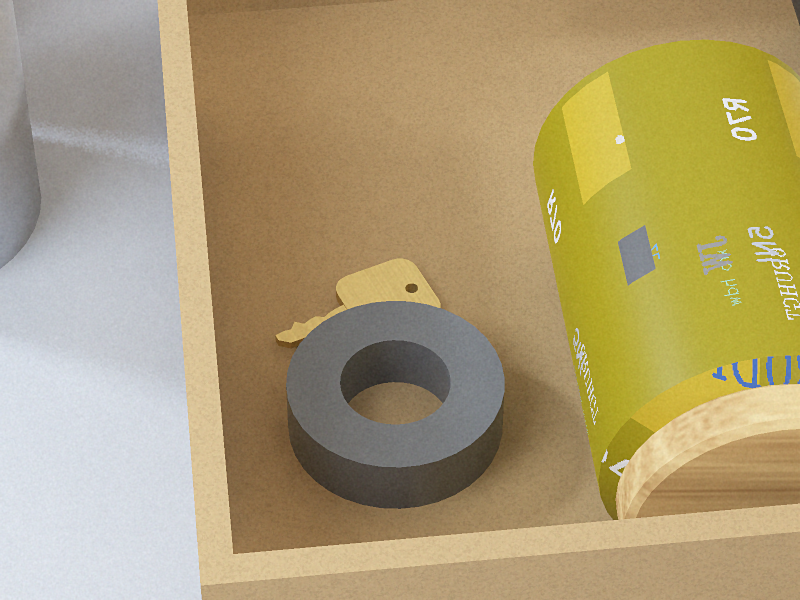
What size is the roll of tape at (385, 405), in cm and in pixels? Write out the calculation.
True span ~ 6.2 cm
Edge pixels: (287, 405), (503, 405)
Apparent span = 503 - 287 = 216 px
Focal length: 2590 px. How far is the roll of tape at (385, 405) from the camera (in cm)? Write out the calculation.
Depth = focal length * true span / apparent span = 2590 * 6.2 / 216 = 74.3 cm
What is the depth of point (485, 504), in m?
0.743
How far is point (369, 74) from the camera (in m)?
0.864
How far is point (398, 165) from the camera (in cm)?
83.5
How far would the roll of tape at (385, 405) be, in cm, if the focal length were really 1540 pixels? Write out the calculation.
Depth = focal length * true span / apparent span = 1540 * 6.2 / 216 = 44.2 cm
